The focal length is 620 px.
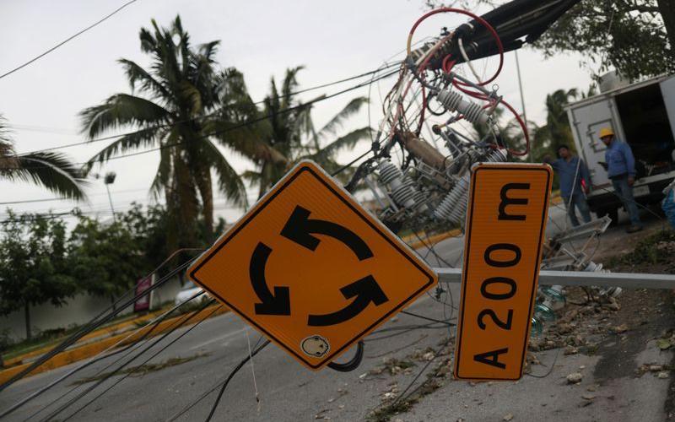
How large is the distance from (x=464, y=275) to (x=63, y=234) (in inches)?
845

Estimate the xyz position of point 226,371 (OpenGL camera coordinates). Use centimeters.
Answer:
(-134, -194, -750)

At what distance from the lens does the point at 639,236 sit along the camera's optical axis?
9.98m

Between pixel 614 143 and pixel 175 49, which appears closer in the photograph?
pixel 614 143

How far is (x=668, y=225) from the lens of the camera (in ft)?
31.6

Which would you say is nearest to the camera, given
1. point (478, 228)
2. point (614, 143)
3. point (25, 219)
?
point (478, 228)

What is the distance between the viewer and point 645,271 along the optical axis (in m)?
7.53

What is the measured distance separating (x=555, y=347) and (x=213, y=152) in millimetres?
14399

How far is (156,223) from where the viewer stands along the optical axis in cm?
2572

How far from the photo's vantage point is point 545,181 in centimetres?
246

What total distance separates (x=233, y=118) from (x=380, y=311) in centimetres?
1715

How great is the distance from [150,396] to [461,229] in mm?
3879

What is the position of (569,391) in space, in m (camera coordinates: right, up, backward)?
(1.72, -1.33, -4.59)

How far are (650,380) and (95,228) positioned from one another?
21.8m

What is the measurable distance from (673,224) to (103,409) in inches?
271

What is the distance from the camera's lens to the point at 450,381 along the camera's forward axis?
530 cm

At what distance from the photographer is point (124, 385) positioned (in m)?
7.86

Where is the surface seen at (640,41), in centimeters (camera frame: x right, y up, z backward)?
(514, 286, -1051)

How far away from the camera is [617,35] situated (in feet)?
34.8

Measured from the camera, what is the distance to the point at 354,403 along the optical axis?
5242 millimetres

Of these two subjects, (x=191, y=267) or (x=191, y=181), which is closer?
(x=191, y=267)

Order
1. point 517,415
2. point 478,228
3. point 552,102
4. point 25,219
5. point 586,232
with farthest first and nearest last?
point 552,102 > point 25,219 > point 586,232 > point 517,415 > point 478,228

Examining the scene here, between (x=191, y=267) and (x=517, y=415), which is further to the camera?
(x=517, y=415)
